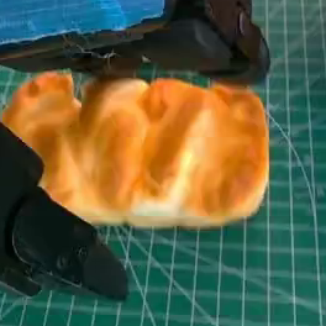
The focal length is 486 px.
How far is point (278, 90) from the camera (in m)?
0.240
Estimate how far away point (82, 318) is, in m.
0.192
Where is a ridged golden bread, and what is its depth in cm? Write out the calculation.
Pixel: (146, 147)
Opposite edges: (132, 226), (138, 79)
Apparent span = sqrt((138 - 132)^2 + (226 - 79)^2) = 147 px
True span: about 5.7 cm
Distance = focal length * true span / apparent span = 486 * 5.7 / 147 = 18.8 cm
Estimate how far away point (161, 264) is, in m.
0.200
